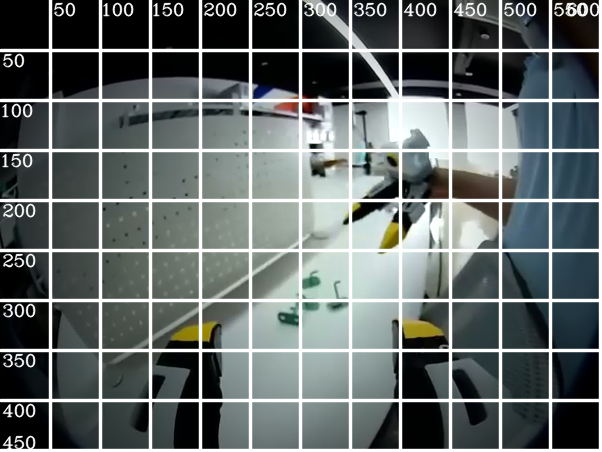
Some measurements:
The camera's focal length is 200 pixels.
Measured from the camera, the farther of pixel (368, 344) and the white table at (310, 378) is pixel (368, 344).
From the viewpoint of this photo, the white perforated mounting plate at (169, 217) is 29cm away.
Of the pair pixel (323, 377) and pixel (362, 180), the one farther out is pixel (362, 180).
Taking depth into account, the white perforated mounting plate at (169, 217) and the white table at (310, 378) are 34cm apart.
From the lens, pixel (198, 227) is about 34cm away.
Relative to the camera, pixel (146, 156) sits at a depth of 23cm.
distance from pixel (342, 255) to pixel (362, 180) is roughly 131cm
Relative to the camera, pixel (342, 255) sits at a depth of 53cm.
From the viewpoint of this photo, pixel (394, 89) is 362cm away.
